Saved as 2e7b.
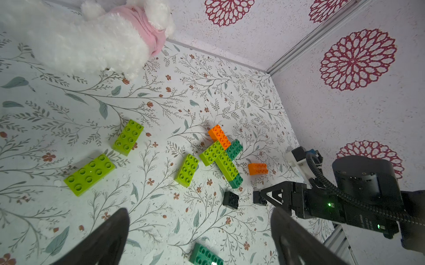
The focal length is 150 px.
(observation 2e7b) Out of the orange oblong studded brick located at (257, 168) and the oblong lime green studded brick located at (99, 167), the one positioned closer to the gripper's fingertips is the oblong lime green studded brick.
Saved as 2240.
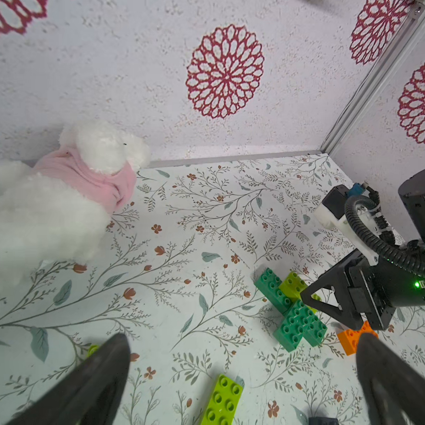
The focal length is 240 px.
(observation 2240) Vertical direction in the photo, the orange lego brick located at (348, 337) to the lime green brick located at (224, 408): down.
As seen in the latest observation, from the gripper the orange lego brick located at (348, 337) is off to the right.
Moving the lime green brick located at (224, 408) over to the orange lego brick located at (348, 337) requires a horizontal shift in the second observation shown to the right.
